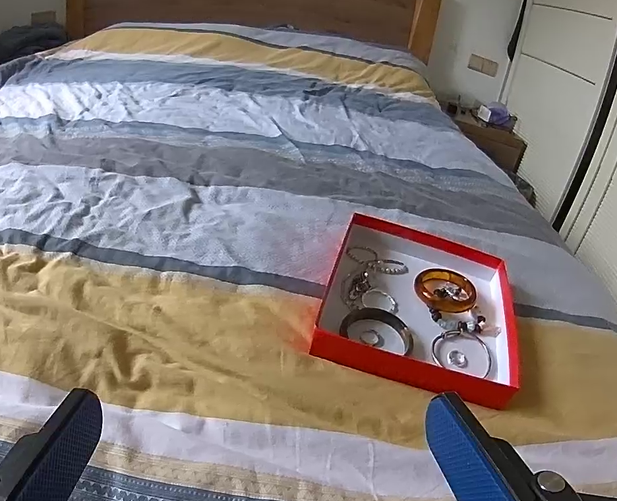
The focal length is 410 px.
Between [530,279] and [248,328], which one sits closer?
[248,328]

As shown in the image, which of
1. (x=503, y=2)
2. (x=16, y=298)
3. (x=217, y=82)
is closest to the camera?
(x=16, y=298)

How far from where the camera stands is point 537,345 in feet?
1.37

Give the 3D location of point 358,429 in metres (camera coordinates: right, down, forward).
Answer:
(0.043, 0.141, 0.301)

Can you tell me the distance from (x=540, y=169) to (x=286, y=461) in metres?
1.81

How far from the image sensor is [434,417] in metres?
0.11

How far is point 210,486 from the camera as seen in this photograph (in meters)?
0.23

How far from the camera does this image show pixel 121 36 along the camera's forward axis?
1.38 meters

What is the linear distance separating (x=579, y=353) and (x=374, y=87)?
4.031 feet

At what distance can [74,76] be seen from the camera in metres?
1.06

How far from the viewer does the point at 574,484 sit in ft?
0.88

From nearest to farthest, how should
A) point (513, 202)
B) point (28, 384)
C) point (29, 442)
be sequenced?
point (29, 442) < point (28, 384) < point (513, 202)

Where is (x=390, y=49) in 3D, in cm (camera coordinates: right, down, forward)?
(38.2, -89.5, 163.8)

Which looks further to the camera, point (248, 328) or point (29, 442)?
point (248, 328)

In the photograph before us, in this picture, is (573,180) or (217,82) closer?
(217,82)

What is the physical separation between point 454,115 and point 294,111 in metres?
1.11

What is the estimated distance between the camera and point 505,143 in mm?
1736

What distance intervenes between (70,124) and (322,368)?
0.72 metres

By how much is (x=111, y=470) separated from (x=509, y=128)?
2.14 m

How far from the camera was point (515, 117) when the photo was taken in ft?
6.05

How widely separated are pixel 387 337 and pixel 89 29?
211.6cm

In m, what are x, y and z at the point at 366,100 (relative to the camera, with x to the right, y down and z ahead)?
(0.190, -0.475, 1.225)

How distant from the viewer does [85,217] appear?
18.14 inches
